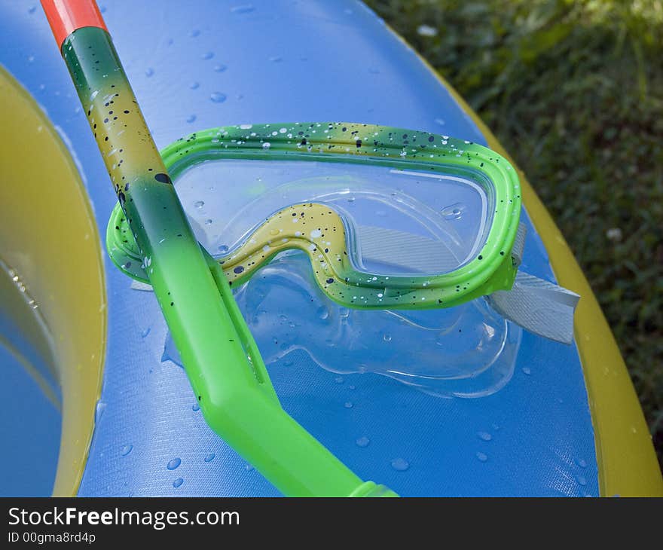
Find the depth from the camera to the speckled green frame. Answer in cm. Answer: 43.6 centimetres.
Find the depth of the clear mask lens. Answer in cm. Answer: 47.3 centimetres.
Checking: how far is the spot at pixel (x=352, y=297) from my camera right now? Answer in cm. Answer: 42.6 centimetres.
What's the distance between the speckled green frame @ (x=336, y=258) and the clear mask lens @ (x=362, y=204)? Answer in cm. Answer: 4.4 centimetres.
